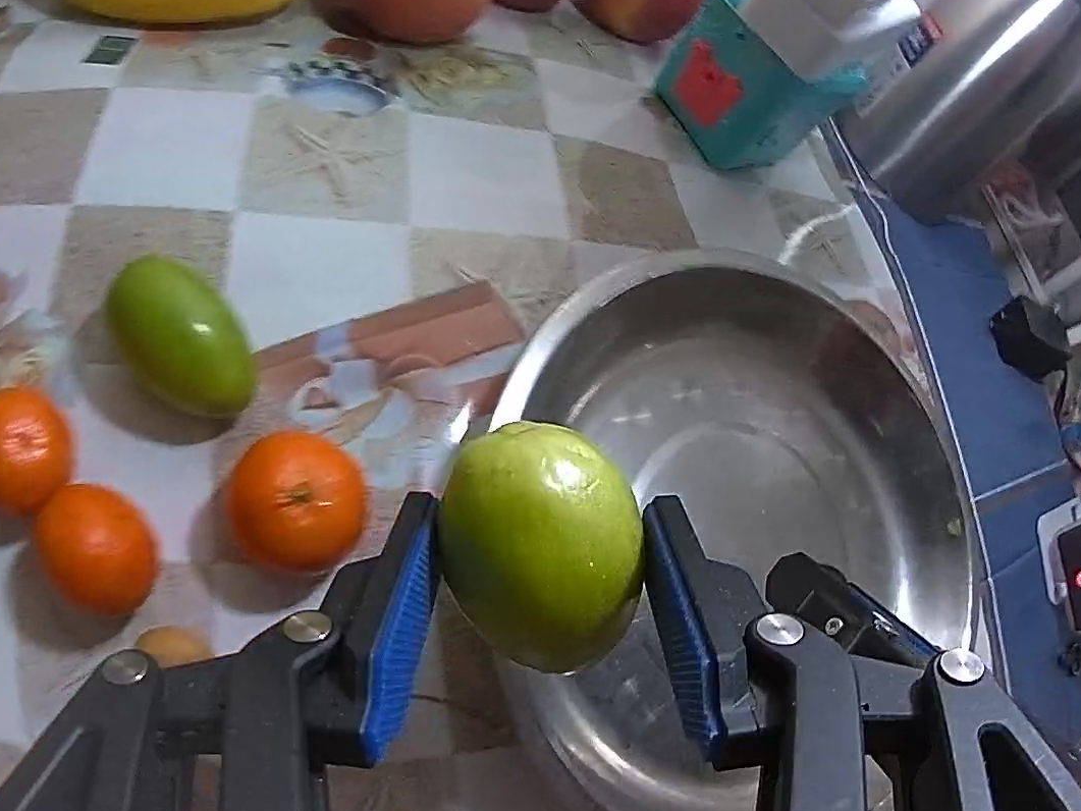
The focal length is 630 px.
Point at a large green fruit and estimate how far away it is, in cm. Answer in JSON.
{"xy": [541, 544], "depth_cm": 9.9}
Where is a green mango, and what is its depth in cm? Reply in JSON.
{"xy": [179, 334], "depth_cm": 15.2}
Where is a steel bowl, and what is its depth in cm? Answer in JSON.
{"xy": [880, 362], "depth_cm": 25.5}
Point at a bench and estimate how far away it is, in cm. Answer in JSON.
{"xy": [362, 158], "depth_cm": 23.4}
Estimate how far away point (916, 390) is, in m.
0.252
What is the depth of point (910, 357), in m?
0.312
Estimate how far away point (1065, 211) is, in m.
0.467
